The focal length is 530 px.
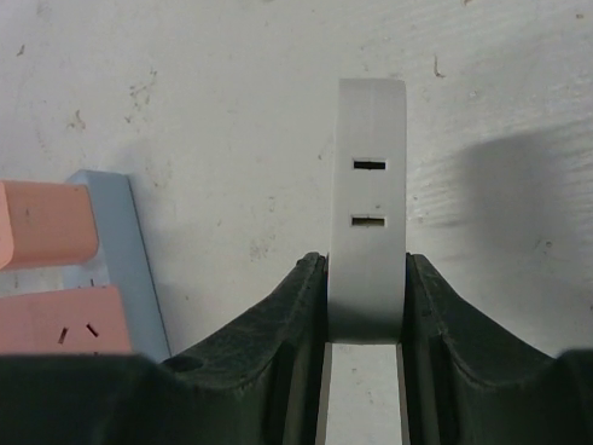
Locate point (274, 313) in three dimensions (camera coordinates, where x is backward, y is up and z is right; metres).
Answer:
(-0.098, -0.017, -0.004)

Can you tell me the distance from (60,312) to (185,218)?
0.240ft

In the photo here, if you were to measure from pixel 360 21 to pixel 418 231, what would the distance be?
0.094 m

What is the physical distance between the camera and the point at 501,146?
0.595 ft

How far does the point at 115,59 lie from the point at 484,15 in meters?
0.236

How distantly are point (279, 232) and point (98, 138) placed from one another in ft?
0.526

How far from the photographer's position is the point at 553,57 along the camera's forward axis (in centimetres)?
16.8

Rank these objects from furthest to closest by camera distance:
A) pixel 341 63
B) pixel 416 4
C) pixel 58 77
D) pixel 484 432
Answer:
pixel 58 77, pixel 341 63, pixel 416 4, pixel 484 432

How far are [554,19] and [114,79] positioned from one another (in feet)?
0.859

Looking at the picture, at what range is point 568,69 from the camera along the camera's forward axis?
165mm

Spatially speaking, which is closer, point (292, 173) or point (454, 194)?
point (454, 194)

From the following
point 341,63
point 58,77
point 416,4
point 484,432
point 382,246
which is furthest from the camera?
point 58,77

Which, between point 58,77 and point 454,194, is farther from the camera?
point 58,77

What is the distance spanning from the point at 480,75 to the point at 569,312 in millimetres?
91

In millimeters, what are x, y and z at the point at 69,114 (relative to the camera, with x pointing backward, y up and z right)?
(-368, 72, -148)

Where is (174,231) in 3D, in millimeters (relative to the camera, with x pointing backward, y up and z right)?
(-301, -4, -65)

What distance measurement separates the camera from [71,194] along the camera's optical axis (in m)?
0.296

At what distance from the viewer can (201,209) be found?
28.6cm

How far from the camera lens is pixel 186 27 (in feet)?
0.958

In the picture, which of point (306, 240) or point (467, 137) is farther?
point (306, 240)

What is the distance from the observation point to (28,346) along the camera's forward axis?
24.9 cm

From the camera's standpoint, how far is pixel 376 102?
0.391 feet

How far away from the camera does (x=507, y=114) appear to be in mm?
180
